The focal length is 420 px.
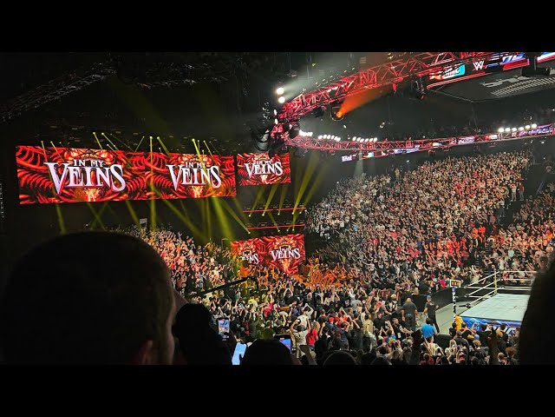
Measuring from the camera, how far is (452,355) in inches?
278

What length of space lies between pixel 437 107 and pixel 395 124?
259cm

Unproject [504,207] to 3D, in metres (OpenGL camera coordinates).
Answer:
(10.27, 0.06, -18.98)

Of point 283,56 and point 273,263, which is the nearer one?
point 283,56

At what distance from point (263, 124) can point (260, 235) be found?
319 inches

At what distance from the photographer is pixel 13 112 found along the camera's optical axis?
36.8ft

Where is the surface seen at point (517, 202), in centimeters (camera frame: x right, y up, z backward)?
(1090, 26, -1906)

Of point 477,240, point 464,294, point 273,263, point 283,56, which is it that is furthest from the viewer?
point 273,263

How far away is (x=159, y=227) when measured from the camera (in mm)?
17984

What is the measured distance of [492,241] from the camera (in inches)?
634

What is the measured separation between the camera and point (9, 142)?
1323cm

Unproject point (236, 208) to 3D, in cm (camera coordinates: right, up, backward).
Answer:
(-204, 2, -2072)

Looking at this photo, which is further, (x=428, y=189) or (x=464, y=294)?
(x=428, y=189)

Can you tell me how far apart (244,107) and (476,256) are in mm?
10313

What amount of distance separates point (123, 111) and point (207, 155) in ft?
14.0

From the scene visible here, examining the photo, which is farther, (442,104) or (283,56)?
(442,104)

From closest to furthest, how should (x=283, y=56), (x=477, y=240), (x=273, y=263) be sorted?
(x=283, y=56) → (x=477, y=240) → (x=273, y=263)

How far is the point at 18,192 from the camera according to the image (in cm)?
1348

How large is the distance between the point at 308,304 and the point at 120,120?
1000 centimetres

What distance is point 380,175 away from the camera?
2734 cm

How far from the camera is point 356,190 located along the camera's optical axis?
25.8 meters

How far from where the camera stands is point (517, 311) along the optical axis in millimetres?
10758

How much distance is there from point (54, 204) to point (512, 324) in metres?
14.4
